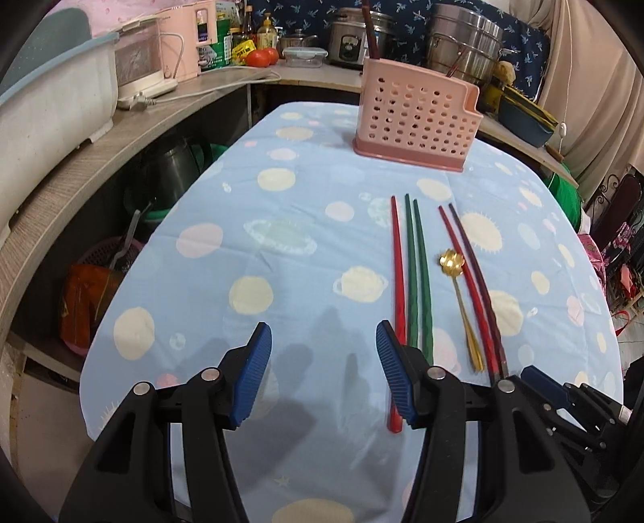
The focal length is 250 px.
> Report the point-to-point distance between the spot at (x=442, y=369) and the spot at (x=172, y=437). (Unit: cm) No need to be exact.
around 17 centimetres
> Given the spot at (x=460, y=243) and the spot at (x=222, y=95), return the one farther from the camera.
the spot at (x=222, y=95)
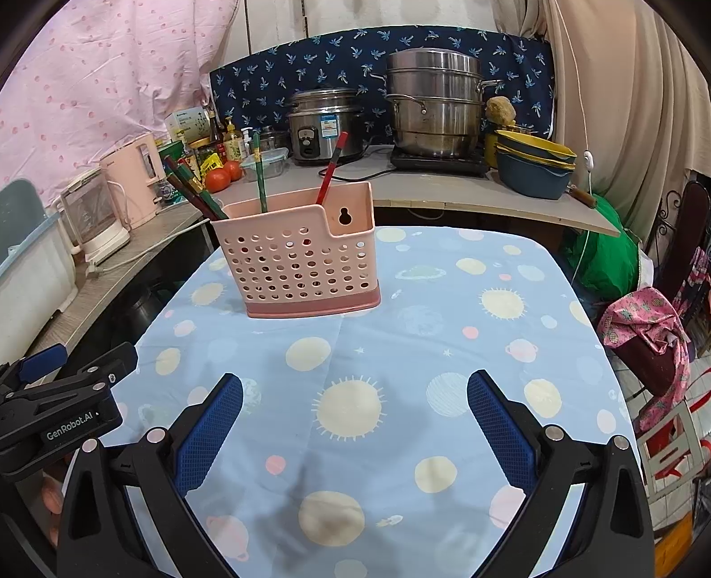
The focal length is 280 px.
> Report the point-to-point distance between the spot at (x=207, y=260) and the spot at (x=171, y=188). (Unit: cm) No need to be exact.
around 43 centimetres
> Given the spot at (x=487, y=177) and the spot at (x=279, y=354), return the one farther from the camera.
the spot at (x=487, y=177)
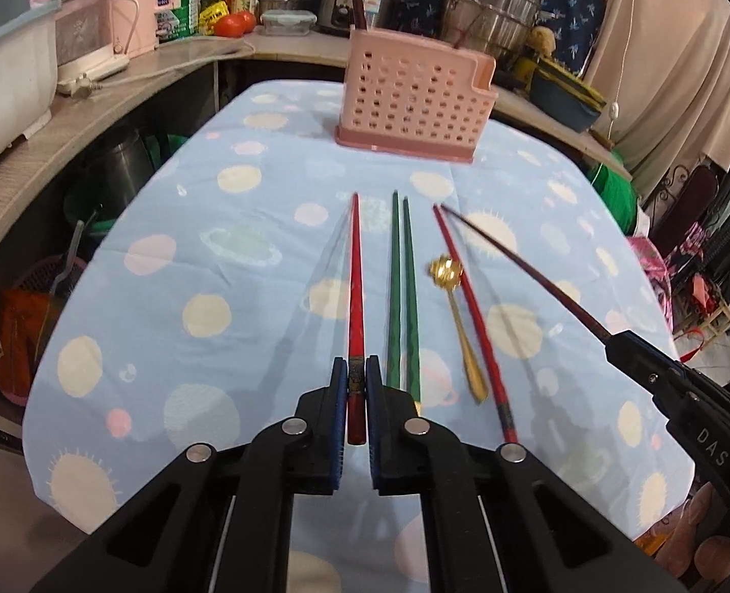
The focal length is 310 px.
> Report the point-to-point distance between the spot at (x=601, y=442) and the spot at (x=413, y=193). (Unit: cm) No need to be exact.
around 30 centimetres
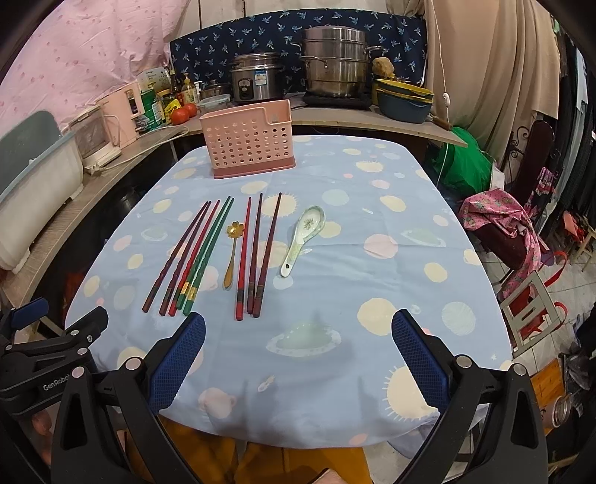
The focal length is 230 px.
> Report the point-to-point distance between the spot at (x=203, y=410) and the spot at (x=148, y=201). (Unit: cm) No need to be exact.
around 46 centimetres
